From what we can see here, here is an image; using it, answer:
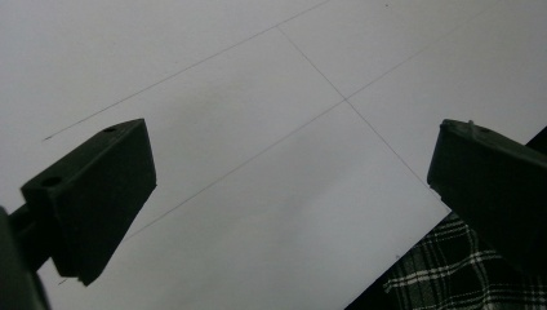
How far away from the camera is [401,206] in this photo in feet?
0.62

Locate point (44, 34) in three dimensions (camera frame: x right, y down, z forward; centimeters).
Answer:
(-18.7, -9.8, 22.6)

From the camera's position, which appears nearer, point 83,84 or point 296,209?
point 296,209

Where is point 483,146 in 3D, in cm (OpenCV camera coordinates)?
(5.1, -0.2, 6.7)

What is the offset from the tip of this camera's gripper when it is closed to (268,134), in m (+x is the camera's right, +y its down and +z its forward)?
(-0.008, -0.010, 0.095)

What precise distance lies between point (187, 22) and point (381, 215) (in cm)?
21.9

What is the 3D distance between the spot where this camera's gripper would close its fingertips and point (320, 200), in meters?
0.09

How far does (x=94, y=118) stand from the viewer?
0.655 feet

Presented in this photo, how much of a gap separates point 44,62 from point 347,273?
0.27m

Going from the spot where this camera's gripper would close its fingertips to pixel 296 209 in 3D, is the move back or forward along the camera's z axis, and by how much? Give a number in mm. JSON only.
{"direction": "forward", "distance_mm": 75}

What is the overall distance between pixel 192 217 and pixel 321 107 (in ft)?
0.40

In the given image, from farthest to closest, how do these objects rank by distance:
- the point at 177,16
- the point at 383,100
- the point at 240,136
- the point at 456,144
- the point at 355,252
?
the point at 177,16 > the point at 383,100 > the point at 240,136 > the point at 355,252 > the point at 456,144

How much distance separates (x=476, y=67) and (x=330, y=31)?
0.13 m

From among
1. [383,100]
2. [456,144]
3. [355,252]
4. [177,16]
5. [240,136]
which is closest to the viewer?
[456,144]

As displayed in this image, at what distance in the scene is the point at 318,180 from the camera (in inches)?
7.54

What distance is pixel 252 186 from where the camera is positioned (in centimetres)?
18.7

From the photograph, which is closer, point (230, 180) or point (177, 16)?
point (230, 180)

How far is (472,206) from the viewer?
0.07 m

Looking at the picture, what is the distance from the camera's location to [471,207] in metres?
0.07

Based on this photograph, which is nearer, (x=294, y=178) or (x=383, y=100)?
(x=294, y=178)

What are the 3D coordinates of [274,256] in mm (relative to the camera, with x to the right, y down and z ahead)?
(0, 61, 170)

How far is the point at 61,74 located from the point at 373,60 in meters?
0.25

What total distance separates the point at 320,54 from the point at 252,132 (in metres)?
0.09

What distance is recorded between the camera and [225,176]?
18.8 centimetres

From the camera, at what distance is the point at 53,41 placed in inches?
8.81

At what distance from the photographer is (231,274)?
16.5 centimetres

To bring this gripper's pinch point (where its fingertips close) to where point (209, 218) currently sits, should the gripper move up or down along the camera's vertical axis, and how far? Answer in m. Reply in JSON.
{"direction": "down", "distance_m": 0.045}
